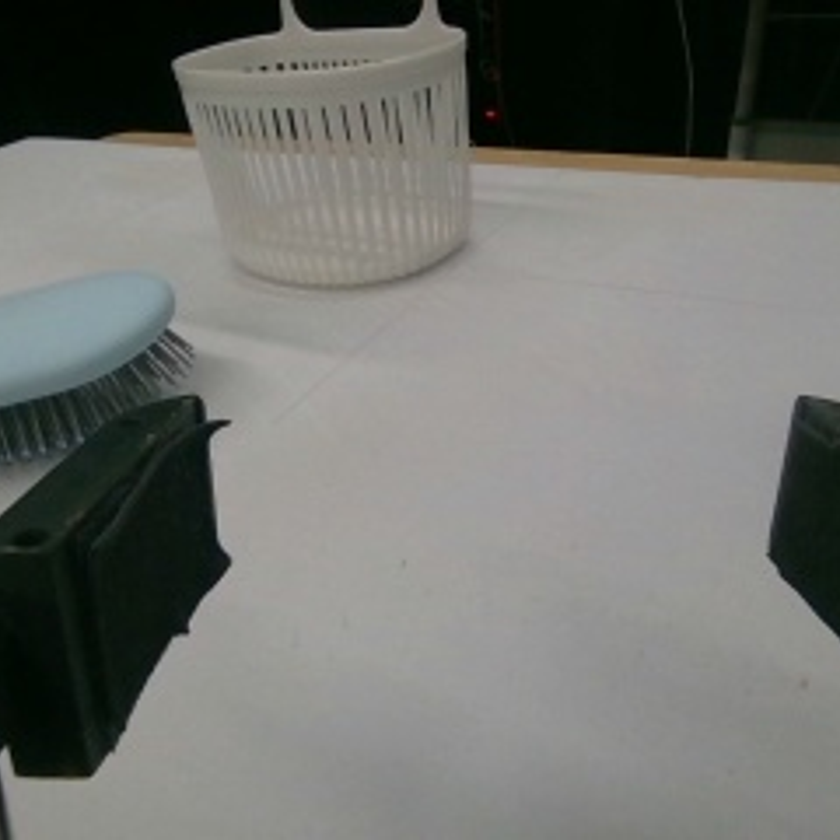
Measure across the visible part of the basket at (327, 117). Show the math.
Physical size ~ 11.7 cm
Edges: (201, 148), (467, 136)
Apparent size = sqrt((467 - 201)**2 + (148 - 136)**2) = 266 px
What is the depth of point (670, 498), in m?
0.211
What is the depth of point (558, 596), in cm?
18.6
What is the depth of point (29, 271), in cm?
40.8
